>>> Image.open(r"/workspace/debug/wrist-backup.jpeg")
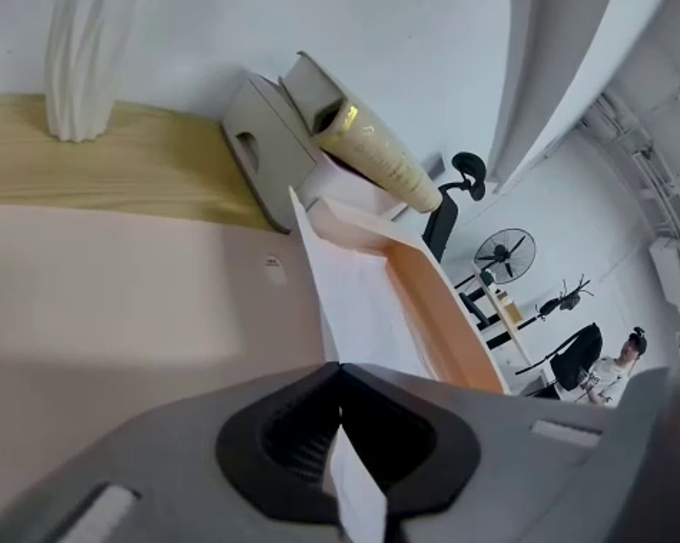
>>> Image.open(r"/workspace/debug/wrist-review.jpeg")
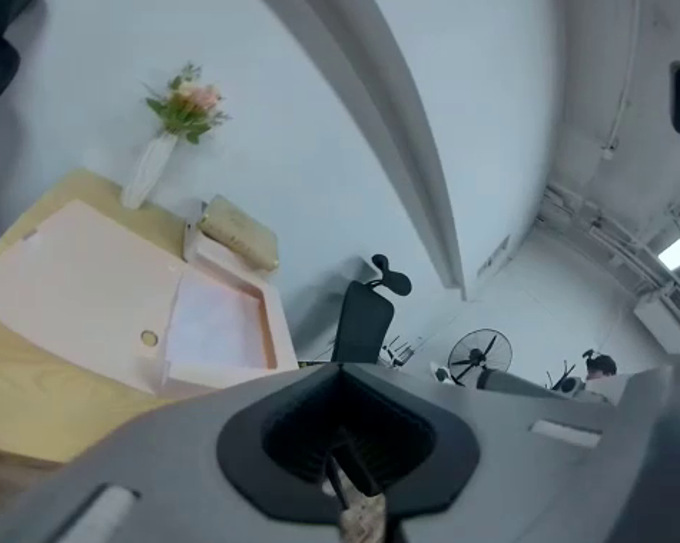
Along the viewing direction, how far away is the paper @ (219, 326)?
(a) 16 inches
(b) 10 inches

a

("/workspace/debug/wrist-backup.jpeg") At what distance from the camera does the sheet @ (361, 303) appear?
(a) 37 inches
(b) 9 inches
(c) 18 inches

b

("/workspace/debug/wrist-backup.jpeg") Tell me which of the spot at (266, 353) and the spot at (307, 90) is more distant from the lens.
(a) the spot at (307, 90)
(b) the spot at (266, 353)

a

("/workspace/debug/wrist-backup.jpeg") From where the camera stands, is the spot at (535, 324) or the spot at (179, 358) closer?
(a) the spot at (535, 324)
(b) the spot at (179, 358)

b

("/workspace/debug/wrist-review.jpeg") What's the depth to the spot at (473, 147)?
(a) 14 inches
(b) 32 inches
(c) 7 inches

b

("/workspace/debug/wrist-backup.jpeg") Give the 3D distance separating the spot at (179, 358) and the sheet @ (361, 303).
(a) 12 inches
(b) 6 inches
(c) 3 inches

b

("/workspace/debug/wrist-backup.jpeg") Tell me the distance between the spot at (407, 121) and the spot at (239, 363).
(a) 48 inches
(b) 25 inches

b

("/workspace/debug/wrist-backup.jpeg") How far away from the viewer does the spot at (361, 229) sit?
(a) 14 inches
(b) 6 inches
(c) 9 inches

c

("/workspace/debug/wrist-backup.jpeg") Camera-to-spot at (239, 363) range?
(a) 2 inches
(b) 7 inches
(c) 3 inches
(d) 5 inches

d

